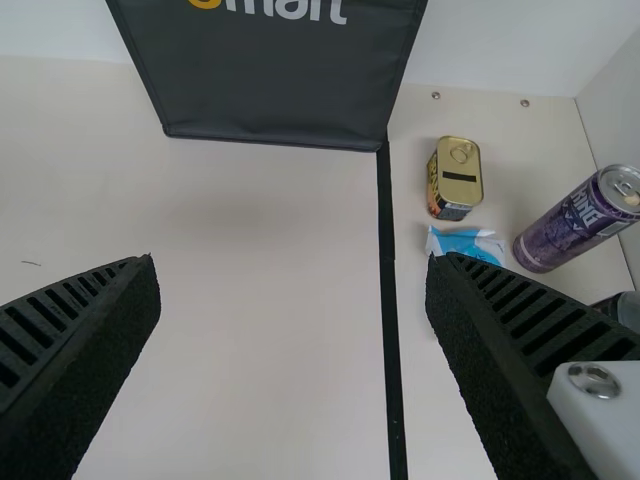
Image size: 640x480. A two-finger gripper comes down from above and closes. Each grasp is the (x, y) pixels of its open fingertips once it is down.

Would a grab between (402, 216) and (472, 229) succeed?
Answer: No

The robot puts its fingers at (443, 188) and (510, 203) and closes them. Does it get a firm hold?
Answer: No

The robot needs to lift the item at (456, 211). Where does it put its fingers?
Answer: [[417, 191], [484, 194]]

